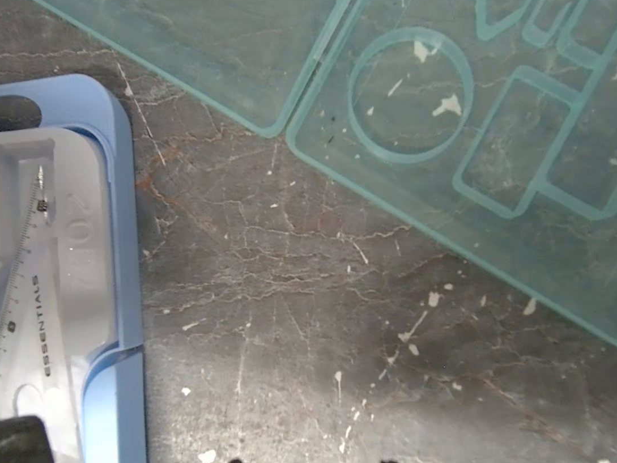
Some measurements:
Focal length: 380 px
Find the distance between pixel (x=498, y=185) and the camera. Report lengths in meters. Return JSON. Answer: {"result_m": 0.149}
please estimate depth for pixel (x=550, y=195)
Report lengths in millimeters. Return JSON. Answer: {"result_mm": 146}
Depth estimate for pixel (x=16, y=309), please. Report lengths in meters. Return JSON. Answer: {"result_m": 0.154}
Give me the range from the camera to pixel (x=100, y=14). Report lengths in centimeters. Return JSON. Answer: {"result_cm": 17.9}
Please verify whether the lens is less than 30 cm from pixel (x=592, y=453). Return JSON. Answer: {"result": true}
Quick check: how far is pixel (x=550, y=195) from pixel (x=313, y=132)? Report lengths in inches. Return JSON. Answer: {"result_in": 3.8}
